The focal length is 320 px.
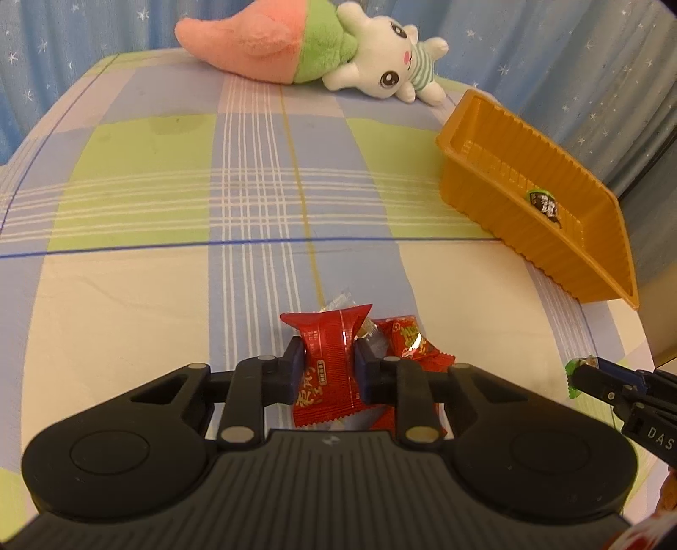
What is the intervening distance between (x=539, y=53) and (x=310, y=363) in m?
0.913

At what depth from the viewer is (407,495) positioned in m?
0.043

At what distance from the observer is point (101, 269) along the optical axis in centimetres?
18.9

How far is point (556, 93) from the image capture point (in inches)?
23.73

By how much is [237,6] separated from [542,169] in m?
0.604

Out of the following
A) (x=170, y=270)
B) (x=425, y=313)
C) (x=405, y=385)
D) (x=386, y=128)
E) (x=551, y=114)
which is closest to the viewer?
(x=405, y=385)

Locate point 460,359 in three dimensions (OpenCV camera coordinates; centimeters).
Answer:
(9.6, 6.7, 21.3)

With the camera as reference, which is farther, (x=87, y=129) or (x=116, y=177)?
(x=87, y=129)

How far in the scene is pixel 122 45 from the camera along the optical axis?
39.5cm

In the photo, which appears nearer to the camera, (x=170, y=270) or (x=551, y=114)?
(x=170, y=270)

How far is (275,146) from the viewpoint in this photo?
0.954 feet

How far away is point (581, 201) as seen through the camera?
0.338m

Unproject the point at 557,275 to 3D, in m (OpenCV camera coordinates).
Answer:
(0.236, 0.007, 0.267)

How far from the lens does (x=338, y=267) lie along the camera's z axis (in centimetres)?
23.3

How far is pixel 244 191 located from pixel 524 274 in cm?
27.7

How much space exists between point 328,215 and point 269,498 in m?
0.230

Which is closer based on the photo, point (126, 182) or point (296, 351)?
point (296, 351)

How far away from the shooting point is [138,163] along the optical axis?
247 millimetres

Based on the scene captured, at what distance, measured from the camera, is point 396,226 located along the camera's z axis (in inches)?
10.52

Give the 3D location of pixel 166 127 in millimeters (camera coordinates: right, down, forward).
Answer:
(-173, -150, 280)

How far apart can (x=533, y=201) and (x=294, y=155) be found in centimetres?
28.3

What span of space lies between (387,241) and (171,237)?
0.171m

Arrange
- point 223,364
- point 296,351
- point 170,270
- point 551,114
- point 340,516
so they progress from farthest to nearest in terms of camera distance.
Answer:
1. point 551,114
2. point 170,270
3. point 223,364
4. point 296,351
5. point 340,516
